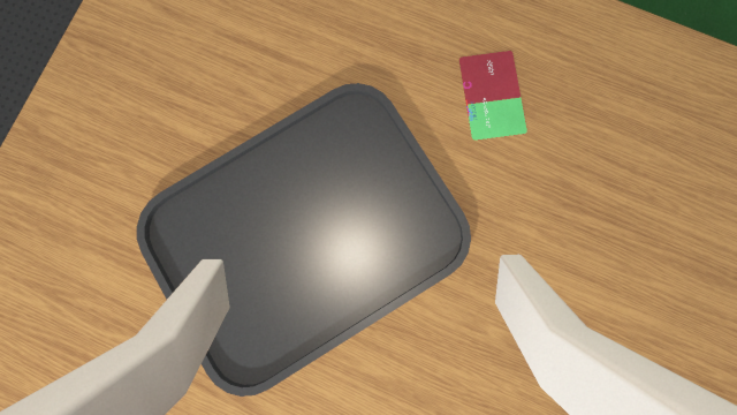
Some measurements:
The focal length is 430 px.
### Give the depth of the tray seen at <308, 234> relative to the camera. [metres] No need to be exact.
That's 0.41 metres.

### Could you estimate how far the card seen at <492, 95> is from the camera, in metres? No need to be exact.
Close to 0.42 metres.

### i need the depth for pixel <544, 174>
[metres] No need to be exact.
Its depth is about 0.41 metres.

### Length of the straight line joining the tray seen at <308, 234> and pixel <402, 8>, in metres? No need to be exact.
It comes to 0.25 metres.

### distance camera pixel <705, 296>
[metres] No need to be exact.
0.39 metres from the camera.

